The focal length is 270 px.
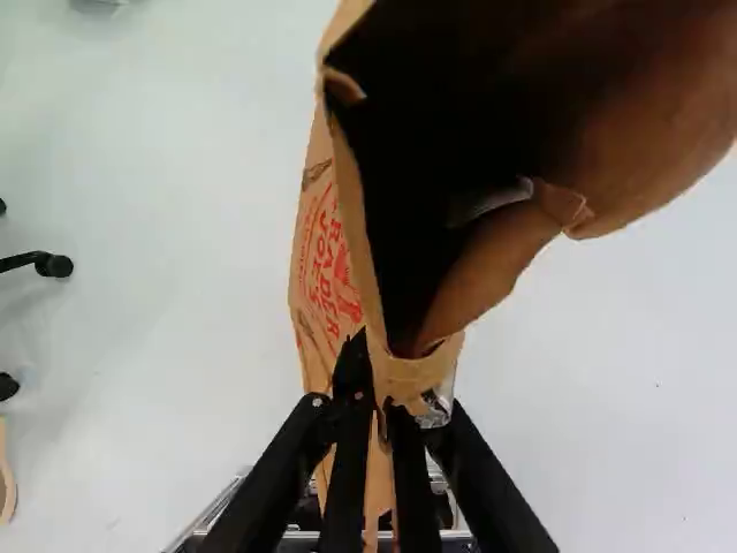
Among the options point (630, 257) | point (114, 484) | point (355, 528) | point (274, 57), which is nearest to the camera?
point (355, 528)

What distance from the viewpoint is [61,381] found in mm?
777

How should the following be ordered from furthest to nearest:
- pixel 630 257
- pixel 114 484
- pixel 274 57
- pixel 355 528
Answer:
1. pixel 274 57
2. pixel 630 257
3. pixel 114 484
4. pixel 355 528

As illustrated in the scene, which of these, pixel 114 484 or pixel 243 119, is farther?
pixel 243 119

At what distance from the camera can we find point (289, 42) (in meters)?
1.038

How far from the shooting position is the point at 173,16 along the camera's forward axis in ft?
3.480

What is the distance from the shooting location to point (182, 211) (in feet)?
2.929

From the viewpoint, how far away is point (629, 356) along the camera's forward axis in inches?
32.17

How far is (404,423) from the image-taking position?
0.117 metres

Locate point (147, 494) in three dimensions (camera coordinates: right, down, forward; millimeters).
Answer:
(-614, 557, 717)

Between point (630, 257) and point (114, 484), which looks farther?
point (630, 257)

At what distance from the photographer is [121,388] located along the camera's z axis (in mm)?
775

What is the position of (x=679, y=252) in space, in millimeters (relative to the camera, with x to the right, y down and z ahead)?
(1013, -114, 895)

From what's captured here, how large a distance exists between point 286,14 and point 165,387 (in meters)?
1.411

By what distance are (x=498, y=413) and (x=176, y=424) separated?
897 mm

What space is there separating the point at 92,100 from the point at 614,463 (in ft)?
6.873

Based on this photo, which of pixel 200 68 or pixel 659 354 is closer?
pixel 659 354

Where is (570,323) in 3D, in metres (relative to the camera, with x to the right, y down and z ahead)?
(0.588, 0.110, 0.834)

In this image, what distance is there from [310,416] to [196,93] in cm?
130.9

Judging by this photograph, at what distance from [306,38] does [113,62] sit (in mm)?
747

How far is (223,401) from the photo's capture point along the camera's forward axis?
772 millimetres

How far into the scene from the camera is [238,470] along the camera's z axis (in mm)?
734

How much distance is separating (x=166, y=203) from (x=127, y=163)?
0.223 m
